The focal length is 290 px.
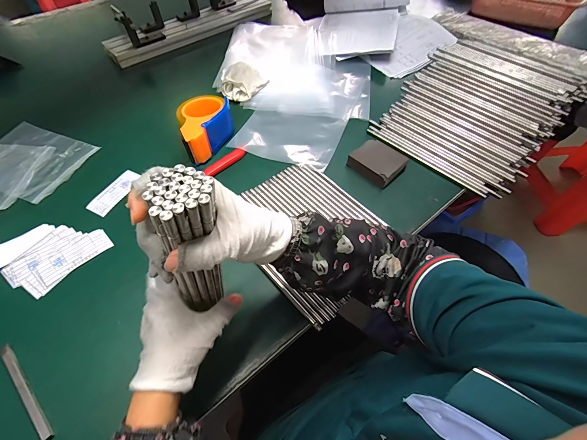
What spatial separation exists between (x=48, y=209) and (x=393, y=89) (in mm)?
687

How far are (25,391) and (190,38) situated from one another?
0.83 m

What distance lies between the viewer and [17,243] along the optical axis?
1.452 feet

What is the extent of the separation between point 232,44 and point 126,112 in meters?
0.34

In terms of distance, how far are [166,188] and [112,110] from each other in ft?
2.49

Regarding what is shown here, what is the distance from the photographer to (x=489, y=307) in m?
0.23

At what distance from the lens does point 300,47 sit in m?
0.75

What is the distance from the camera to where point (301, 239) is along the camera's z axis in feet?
0.90

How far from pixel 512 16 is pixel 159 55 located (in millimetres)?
969

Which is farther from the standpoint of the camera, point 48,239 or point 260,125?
point 260,125

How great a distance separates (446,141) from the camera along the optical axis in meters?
0.54

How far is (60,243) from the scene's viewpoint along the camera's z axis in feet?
1.45

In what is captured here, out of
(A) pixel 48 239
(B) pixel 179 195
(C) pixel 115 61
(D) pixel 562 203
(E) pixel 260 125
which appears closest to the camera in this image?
(B) pixel 179 195

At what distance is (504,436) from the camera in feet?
0.50

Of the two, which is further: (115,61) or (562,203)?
(562,203)

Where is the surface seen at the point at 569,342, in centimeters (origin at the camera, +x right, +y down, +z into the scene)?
(17.0, 7.5, 18.0)

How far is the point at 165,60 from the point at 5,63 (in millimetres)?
360

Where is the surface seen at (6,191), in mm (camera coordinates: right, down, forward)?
(-493, -49, 502)

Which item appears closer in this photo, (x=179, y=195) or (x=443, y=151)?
(x=179, y=195)

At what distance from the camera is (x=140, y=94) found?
79.4cm

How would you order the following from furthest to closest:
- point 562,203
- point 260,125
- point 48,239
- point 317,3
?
point 562,203
point 317,3
point 260,125
point 48,239

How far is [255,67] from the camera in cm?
69.9

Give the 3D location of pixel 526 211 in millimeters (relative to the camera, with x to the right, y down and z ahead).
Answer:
(981, -37, 1236)
